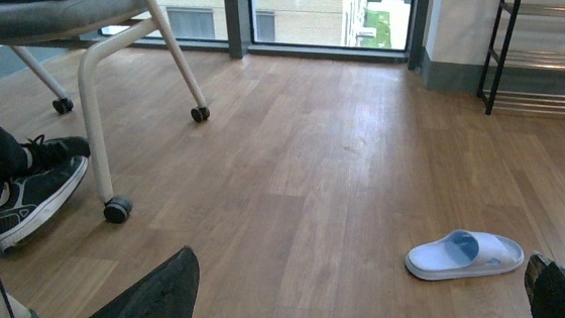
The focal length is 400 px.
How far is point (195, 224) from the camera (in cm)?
91.2
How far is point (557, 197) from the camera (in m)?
1.014
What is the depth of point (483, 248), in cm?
77.9
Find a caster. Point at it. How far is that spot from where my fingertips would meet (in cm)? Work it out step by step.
Where the fingertips would meet: at (358, 262), depth ≈ 10.2 cm
Caster: at (117, 209), depth ≈ 90.9 cm
Ahead = object depth - fingertip depth = 90.9 - 10.2 = 80.7 cm
Right of the fingertips ≈ -47.5 cm
Down from the fingertips ≈ 5.2 cm
Straight-line distance = √(ahead² + right² + down²) = √(80.7² + (-47.5)² + 5.2²) = 93.8 cm
